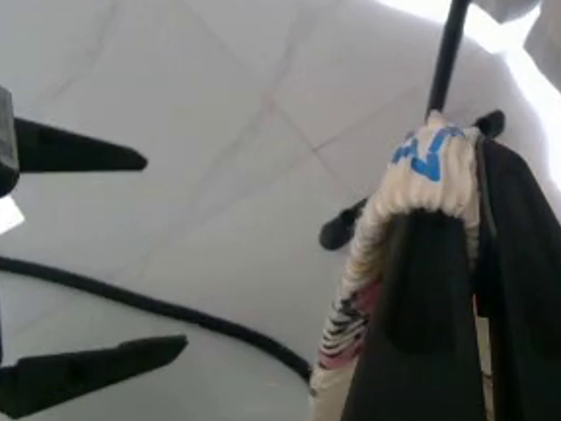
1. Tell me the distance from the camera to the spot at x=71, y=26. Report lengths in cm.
122.1 cm
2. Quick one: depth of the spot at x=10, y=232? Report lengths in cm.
105.5 cm
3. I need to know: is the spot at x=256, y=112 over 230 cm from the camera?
nope
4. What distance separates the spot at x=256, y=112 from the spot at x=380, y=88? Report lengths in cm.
22.6 cm
